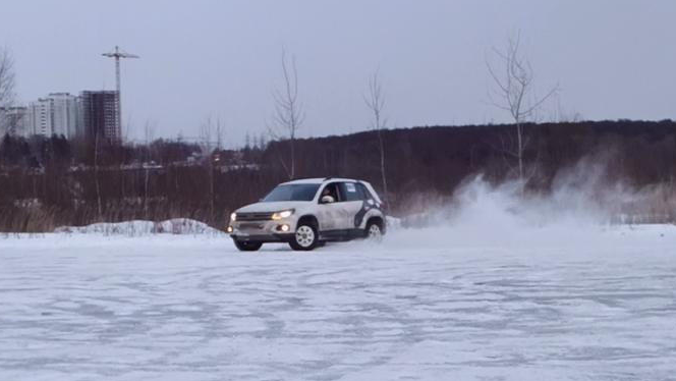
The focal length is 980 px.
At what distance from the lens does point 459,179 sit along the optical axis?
47.1 meters

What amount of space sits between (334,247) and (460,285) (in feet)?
33.8

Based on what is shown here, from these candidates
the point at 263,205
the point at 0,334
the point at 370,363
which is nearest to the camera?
the point at 370,363

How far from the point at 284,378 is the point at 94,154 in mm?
33773

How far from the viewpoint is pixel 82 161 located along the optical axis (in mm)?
40604

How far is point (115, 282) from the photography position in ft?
54.7

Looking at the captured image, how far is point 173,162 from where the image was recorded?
136 ft

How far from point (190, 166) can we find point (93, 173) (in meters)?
3.92

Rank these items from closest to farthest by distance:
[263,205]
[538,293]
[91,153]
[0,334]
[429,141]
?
[0,334]
[538,293]
[263,205]
[91,153]
[429,141]

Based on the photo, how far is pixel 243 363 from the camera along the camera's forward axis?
9.11 m

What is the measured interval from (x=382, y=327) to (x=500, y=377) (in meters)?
3.03

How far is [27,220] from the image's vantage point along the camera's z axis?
34.6m

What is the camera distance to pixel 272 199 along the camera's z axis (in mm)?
24891

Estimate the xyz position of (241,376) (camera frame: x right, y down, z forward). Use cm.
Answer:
(-84, 161, 848)

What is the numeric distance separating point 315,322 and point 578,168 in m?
35.4

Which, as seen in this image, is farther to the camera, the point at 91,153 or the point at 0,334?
the point at 91,153

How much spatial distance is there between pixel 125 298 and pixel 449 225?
782 inches

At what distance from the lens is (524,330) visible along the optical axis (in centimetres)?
1078

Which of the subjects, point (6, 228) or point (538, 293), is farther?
point (6, 228)

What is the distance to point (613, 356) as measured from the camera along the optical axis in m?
9.14

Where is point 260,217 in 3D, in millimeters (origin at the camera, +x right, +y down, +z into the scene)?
(-1874, 650, 23517)

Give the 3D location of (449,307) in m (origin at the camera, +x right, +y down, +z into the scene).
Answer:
(1.47, 1.54, 12.85)
